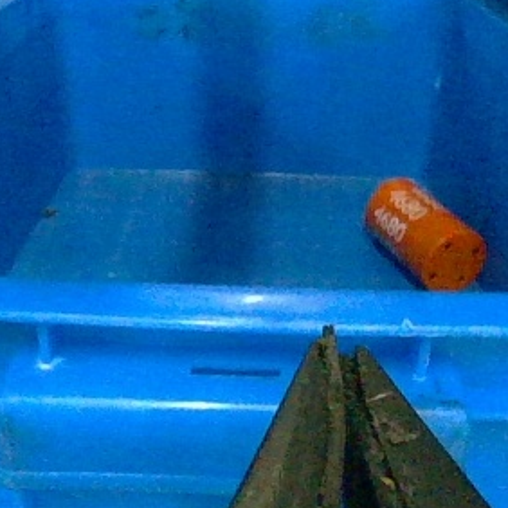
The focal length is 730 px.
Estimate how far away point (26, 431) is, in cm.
15.9
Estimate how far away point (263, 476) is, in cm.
7.2
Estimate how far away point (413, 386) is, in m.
0.16
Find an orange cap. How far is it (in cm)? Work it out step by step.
Position in the image: (424, 235)
Edges: (372, 197), (474, 280)
Size in pixels = √((474 - 372)² + (280 - 197)²) = 132 px
Physical size ≈ 8.5 cm
Depth = focal length × physical size / size in pixels = 730 × 8.5 / 132 = 47.0 cm
